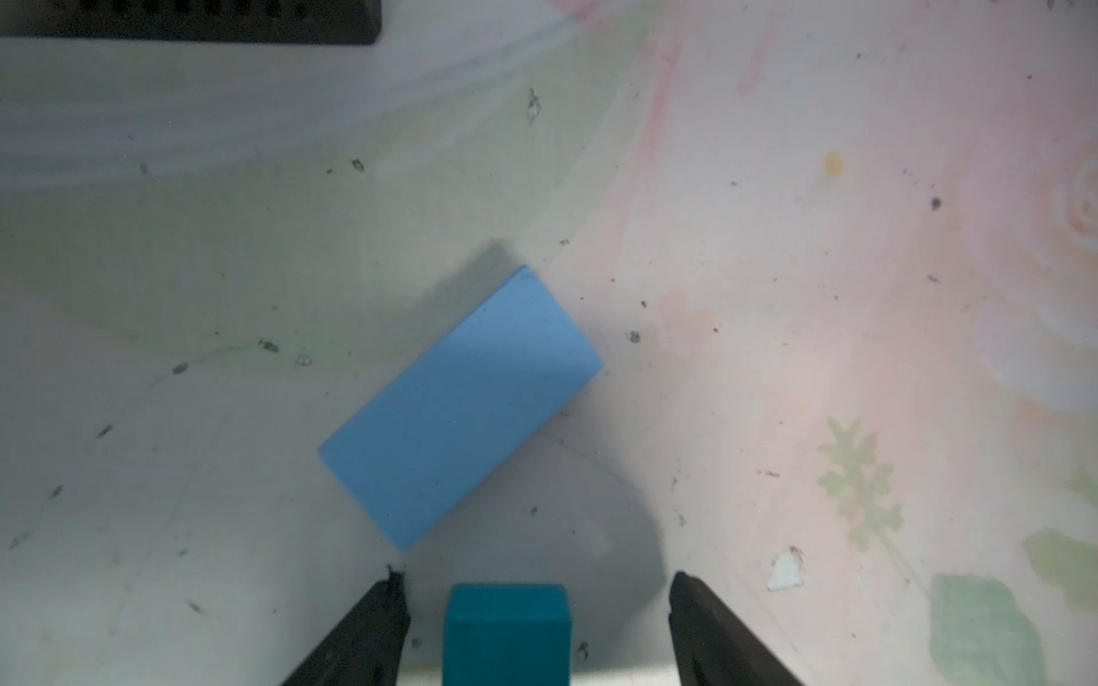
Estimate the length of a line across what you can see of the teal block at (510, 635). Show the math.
True size ≈ 2.7 cm
Endpoints: (444, 635), (571, 635)
Apparent size = 571 - 444 = 127 px
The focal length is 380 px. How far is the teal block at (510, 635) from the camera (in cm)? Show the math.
Distance from the camera = focal length * true size / apparent size = 380 * 2.7 / 127 = 8.1 cm
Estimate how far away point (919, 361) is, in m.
0.10
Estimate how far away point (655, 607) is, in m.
0.10
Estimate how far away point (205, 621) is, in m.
0.09
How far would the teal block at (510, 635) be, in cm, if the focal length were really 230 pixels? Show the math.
Distance from the camera = focal length * true size / apparent size = 230 * 2.7 / 127 = 4.9 cm
